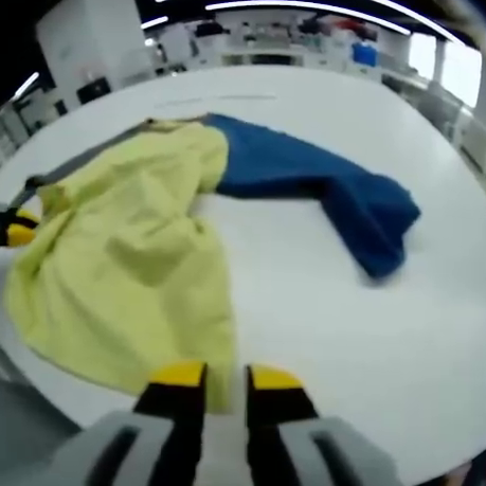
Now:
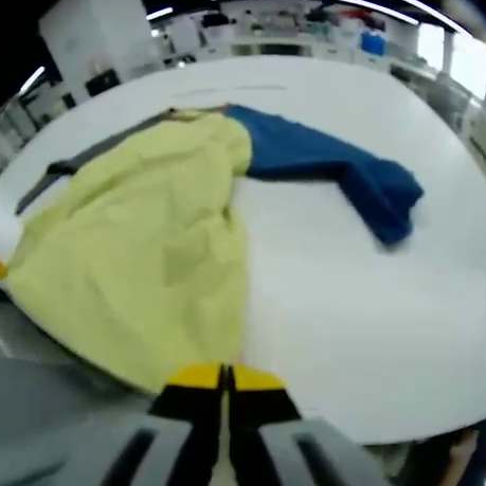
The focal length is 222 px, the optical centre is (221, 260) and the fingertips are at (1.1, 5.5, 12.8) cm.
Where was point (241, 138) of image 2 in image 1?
[218, 149]
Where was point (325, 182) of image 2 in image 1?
[306, 200]
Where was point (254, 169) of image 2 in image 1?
[226, 184]
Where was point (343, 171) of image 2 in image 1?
[327, 187]
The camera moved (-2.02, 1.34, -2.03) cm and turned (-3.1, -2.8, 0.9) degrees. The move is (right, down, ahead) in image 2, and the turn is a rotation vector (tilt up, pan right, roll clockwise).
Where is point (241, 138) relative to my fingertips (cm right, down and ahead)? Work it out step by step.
Match in image 1: (218, 149)
Lens distortion: too large to triangulate
Depth ≈ 25.2 cm
Right of the camera ≈ 2.6 cm
Down from the camera ≈ -15.6 cm
From the fingertips = (right, down, depth) − fingertips = (2.6, -15.6, 25.2) − (1.1, 5.5, 12.8) = (1.5, -21.1, 12.4) cm
Between the fingers? no
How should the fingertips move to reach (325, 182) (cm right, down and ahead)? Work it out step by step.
Match in image 1: (306, 200)
Lens distortion: too large to triangulate
Depth ≈ 20.1 cm
Right of the camera ≈ 10.7 cm
Down from the camera ≈ -8.0 cm
From the fingertips = (right, down, depth) − fingertips = (10.7, -8.0, 20.1) − (1.1, 5.5, 12.8) = (9.6, -13.5, 7.3) cm
Between the fingers? no
